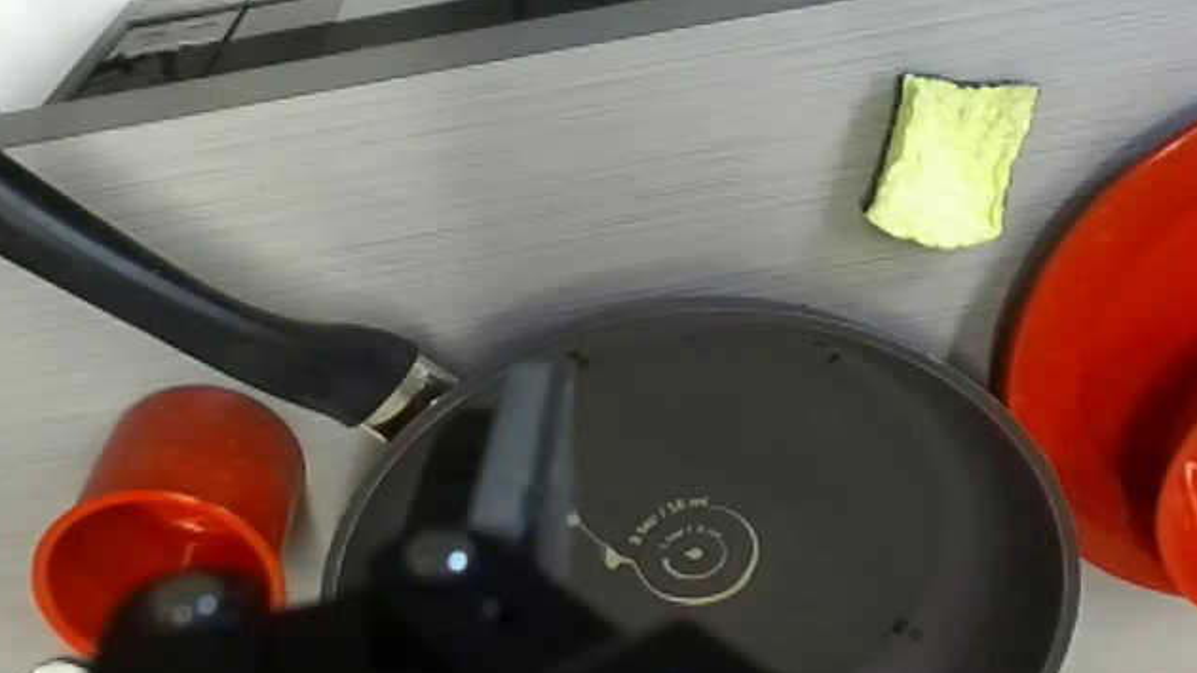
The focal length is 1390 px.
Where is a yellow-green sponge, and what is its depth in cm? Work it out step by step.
Pixel: (952, 162)
Edges: (925, 247), (968, 81)
Size in the image = √((968 − 925)² + (247 − 81)²) = 171 px
Physical size ≈ 6.7 cm
Distance = focal length × physical size ÷ size in the image = 1390 × 6.7 ÷ 171 = 54.5 cm
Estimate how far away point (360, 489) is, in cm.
54.4
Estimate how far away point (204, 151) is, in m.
0.523
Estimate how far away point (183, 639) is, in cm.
10.4
